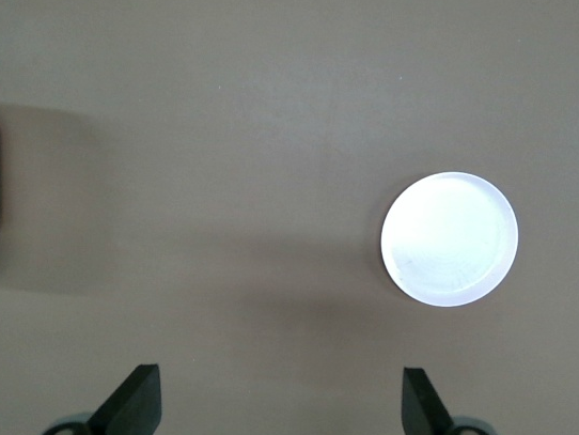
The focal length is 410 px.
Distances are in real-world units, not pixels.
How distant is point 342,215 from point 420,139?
0.146m

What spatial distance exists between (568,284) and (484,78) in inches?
12.32

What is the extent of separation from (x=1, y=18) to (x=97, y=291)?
0.382 meters

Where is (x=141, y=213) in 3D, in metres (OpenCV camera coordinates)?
(-0.205, -0.006, 0.588)

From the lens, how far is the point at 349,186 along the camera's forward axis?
563 millimetres

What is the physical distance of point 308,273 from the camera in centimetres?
58.3

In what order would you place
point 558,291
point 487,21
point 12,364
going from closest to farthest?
point 487,21, point 558,291, point 12,364

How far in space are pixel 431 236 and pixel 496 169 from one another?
126 mm

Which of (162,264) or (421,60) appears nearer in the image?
(421,60)

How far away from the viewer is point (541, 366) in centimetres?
57.7

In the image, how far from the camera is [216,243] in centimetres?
58.6

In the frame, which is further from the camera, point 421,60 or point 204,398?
point 204,398

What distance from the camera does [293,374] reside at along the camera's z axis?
1.978 ft

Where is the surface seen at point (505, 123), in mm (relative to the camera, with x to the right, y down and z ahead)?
(290, -126, 538)

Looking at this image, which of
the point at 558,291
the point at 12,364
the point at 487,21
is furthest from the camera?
the point at 12,364

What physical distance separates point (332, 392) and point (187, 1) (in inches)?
22.72

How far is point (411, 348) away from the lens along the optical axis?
58.7 centimetres

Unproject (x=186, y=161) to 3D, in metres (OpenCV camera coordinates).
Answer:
(-0.140, -0.076, 0.574)

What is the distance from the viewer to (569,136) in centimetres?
53.4

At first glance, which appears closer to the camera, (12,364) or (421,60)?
(421,60)

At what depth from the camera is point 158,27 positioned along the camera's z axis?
0.554 metres

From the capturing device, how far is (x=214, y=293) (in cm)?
59.5

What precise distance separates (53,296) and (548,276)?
710 mm
